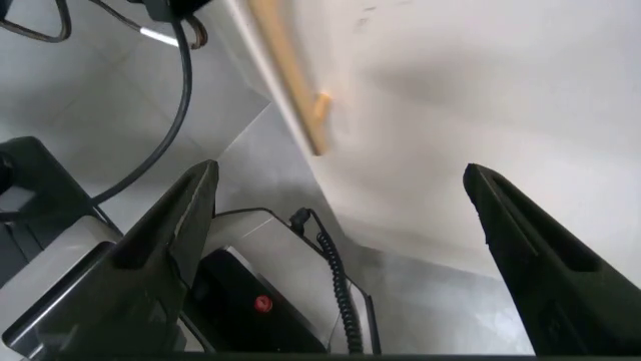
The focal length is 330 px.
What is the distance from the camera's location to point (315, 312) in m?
0.621

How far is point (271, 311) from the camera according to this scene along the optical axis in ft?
2.032

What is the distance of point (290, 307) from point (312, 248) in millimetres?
119

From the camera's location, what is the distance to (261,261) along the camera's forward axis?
0.670 meters

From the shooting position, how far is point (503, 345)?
62.6 cm

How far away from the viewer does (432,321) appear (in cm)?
68.1

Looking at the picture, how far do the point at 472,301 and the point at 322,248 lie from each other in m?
0.329

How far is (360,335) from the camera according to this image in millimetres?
600

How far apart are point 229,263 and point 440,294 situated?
44.5 centimetres

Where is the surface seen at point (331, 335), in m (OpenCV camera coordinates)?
(0.021, 0.290, 0.608)

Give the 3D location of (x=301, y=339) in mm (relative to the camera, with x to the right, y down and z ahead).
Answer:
(-32, 292, 596)

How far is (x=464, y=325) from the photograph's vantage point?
66.3 centimetres

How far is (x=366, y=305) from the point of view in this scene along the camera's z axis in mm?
625

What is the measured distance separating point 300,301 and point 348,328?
10.0 centimetres

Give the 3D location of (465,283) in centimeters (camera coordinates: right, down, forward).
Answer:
(30.7, 22.0, 69.1)

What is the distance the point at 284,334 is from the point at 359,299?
151 millimetres

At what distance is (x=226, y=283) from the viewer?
2.142 feet
